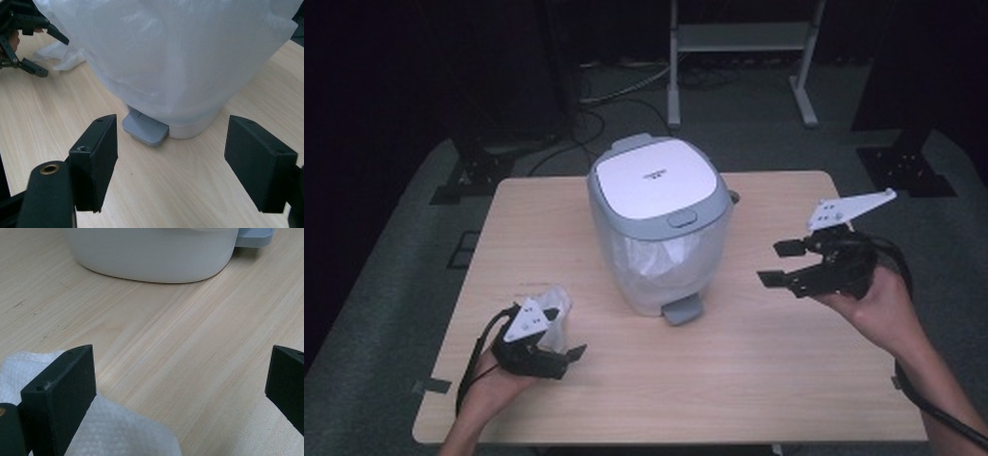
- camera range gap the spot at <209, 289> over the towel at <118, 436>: 0.087 m.
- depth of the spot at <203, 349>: 0.175 m.
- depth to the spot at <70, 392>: 0.079 m.
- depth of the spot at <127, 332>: 0.191 m.
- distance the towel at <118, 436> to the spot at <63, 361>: 0.062 m.
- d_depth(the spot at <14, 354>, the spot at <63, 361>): 0.106 m.
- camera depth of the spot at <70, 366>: 0.081 m.
